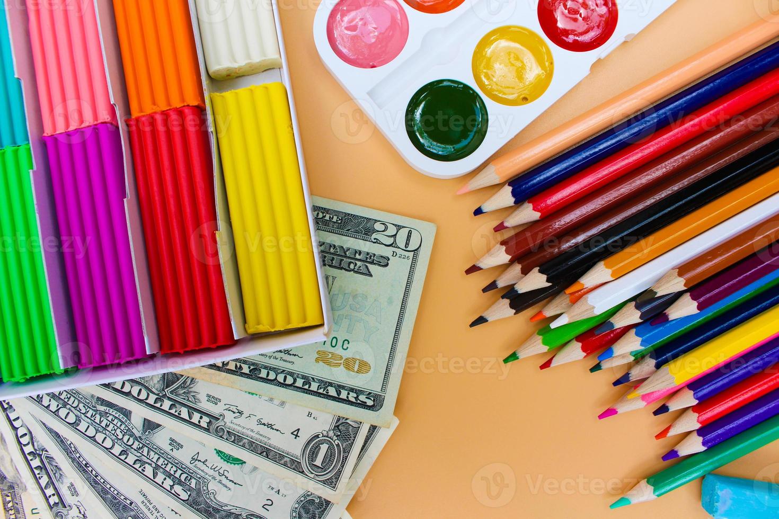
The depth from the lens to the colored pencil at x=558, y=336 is 7 inches.
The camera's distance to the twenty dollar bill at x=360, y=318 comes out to 8 inches.
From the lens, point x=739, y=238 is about 7 inches away.
